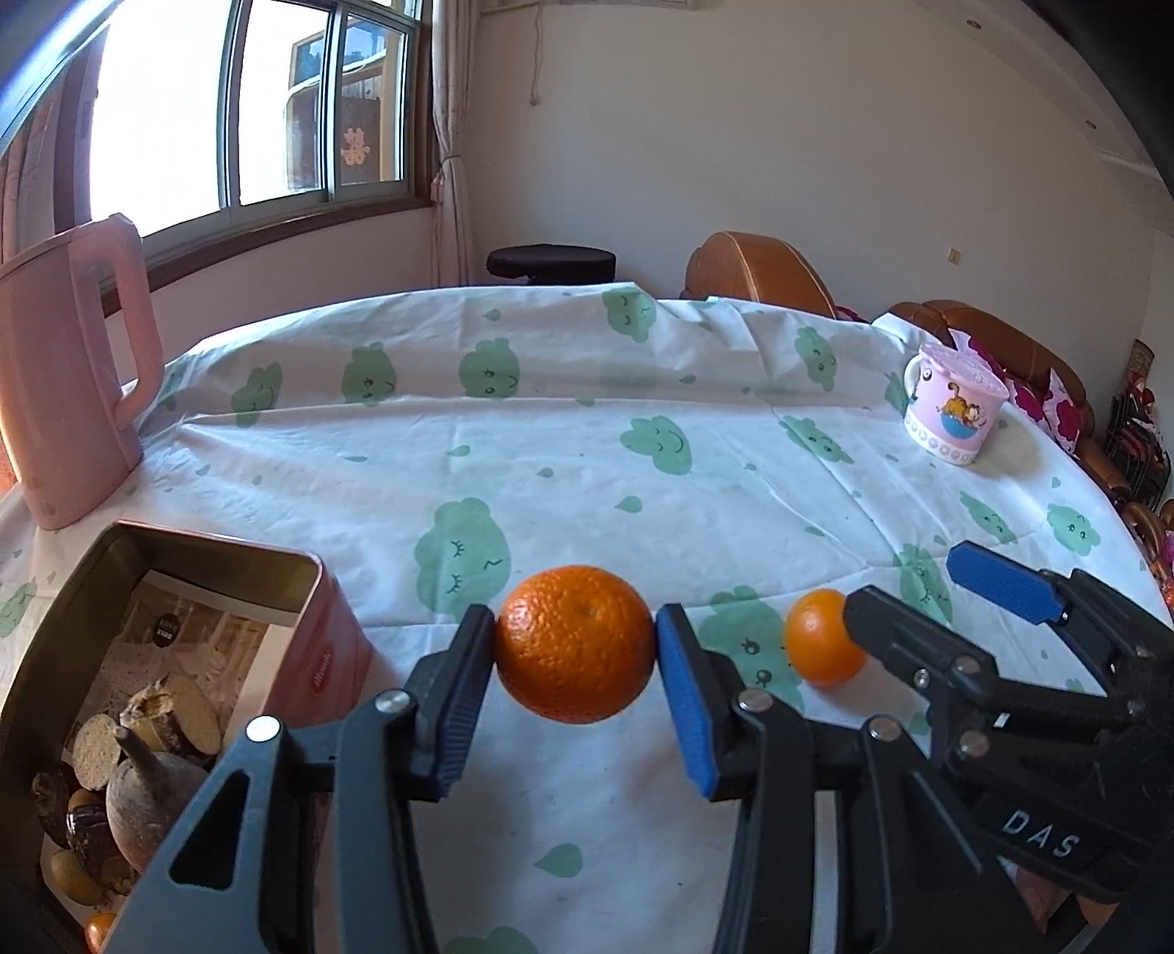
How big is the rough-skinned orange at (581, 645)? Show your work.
Real span ≈ 4.1 cm
Opposite edges: (496, 645), (655, 645)
Span in pixels = 655 − 496 = 159 px
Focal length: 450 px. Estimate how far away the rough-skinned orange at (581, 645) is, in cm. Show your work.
Depth = focal length × real span / span in pixels = 450 × 4.1 / 159 = 11.6 cm
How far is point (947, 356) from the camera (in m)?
0.29
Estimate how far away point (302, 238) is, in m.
1.09
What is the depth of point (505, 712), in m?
0.14
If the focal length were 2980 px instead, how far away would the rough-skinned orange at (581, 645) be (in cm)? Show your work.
Depth = focal length × real span / span in pixels = 2980 × 4.1 / 159 = 76.8 cm
